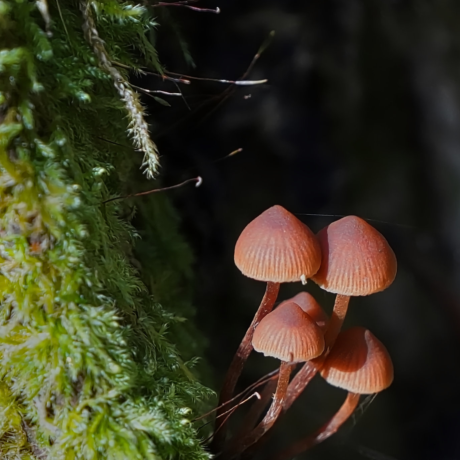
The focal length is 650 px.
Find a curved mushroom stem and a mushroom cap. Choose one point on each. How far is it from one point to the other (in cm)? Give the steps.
Curved mushroom stem: pixel (244, 351), depth: about 11.6 cm
Mushroom cap: pixel (354, 259), depth: about 10.2 cm
Gap in the image plane: about 2.4 cm
Depth gap = 11.6 - 10.2 = 1.4 cm
Total distance = sqrt(gap in the image plane^2 + depth gap^2) = sqrt(2.4^2 + 1.4^2) = 2.8 cm
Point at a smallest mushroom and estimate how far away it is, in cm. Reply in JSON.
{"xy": [286, 348], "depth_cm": 10.1}
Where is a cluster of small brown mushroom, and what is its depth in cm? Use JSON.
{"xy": [306, 321], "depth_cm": 10.2}
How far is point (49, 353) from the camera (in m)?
0.086
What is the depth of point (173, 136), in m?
0.138
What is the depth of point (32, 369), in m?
0.086
